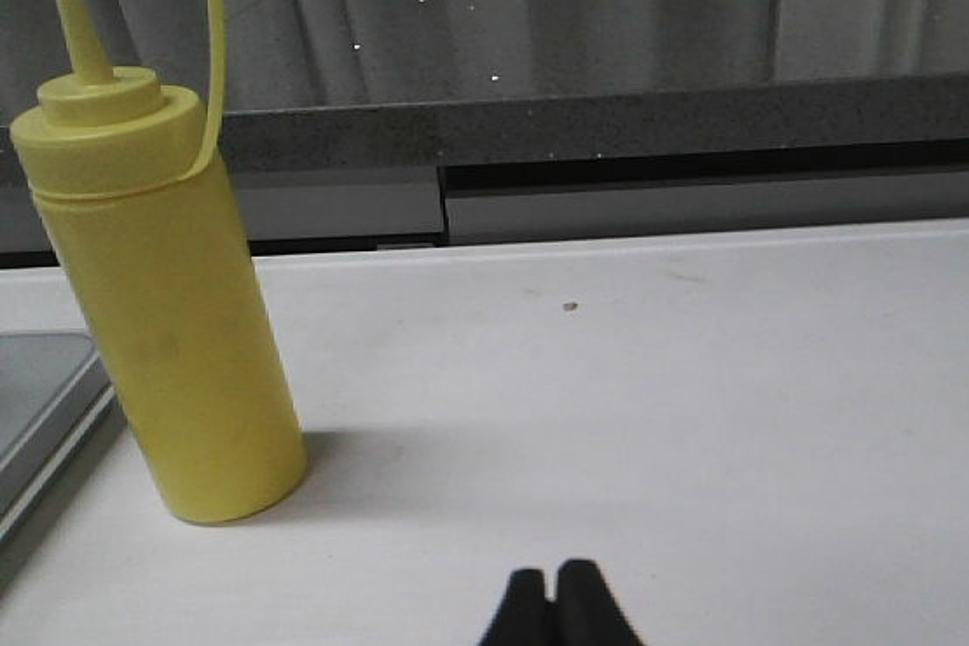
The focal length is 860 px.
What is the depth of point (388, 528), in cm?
35.1
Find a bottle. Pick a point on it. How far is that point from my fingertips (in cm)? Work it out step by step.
Where the fingertips would meet: at (575, 631), depth ≈ 11.7 cm
Bottle: at (166, 311), depth ≈ 29.7 cm
Ahead = object depth - fingertip depth = 29.7 - 11.7 = 18.0 cm
Right of the fingertips ≈ -13.6 cm
Down from the fingertips ≈ -6.1 cm
Total distance = sqrt(ahead^2 + right^2 + down^2) = sqrt(18.0^2 + (-13.6)^2 + (-6.1)^2) = 23.4 cm
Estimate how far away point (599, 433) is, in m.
0.397
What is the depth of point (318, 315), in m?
0.509
